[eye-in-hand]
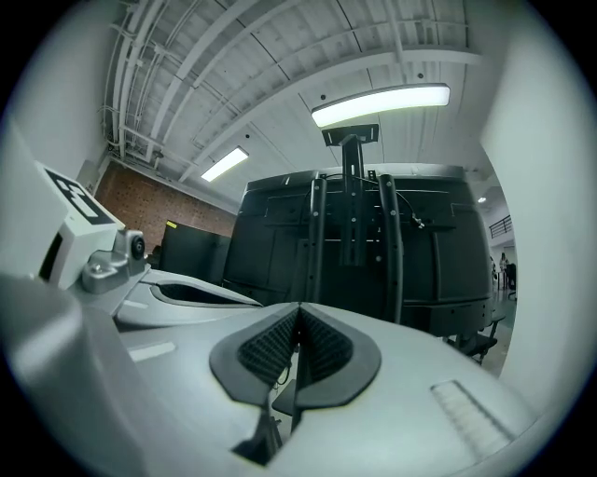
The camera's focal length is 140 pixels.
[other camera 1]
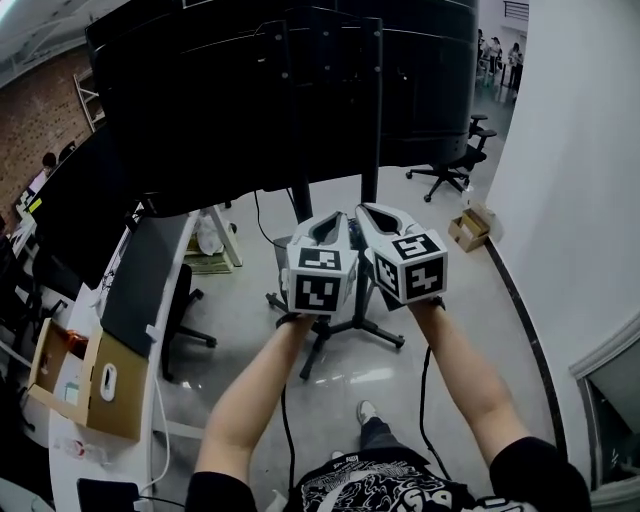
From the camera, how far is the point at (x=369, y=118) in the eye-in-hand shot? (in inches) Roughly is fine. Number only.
48

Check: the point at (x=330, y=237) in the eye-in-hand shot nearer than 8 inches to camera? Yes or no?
No.

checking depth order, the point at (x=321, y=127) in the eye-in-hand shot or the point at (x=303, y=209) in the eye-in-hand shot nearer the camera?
point at (x=303, y=209) in the eye-in-hand shot

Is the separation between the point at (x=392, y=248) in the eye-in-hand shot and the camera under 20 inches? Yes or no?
Yes.

